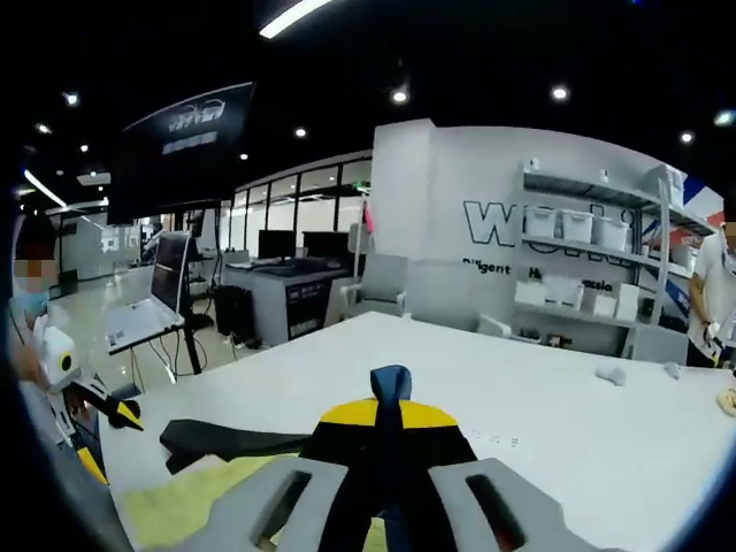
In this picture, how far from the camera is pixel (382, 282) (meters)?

2.555 m.

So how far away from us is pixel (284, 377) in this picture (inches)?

21.8 in.

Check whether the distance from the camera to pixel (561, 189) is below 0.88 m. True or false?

False.

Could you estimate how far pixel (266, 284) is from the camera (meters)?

2.181 m.

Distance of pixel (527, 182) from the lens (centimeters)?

177.7 cm.

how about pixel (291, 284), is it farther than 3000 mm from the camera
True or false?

False.

